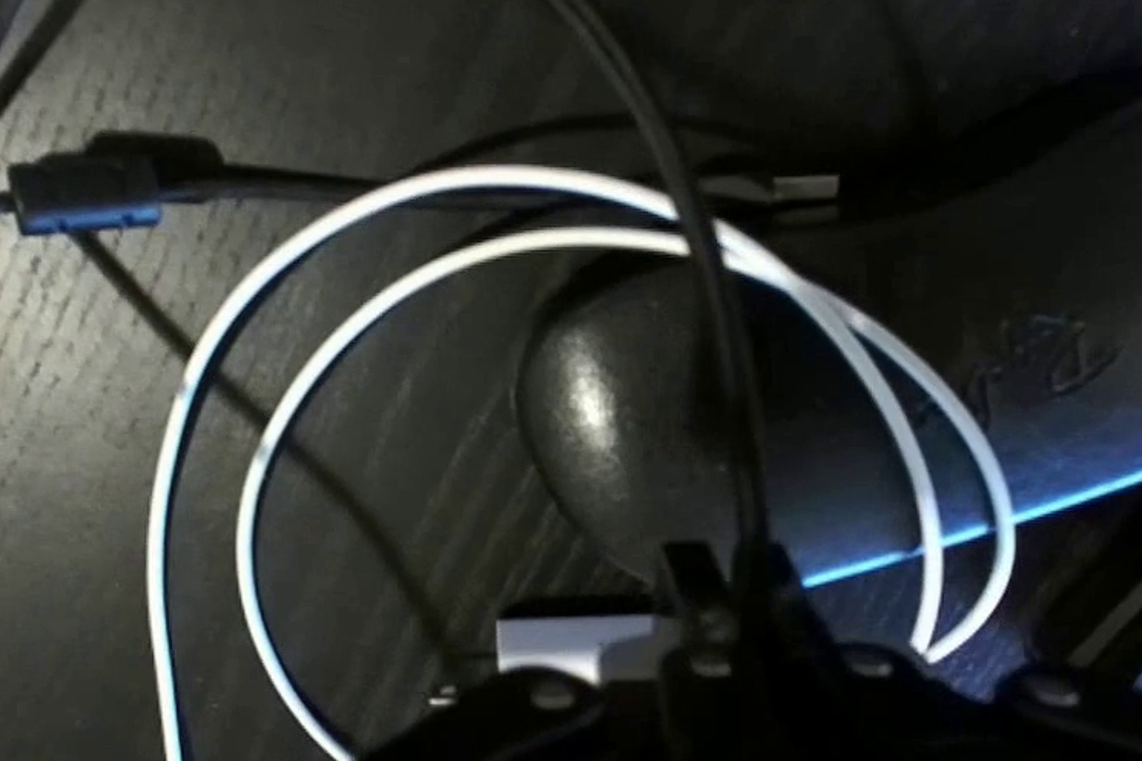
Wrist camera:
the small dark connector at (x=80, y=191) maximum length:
0.025 m
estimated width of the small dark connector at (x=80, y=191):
0.014 m
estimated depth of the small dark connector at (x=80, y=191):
0.205 m
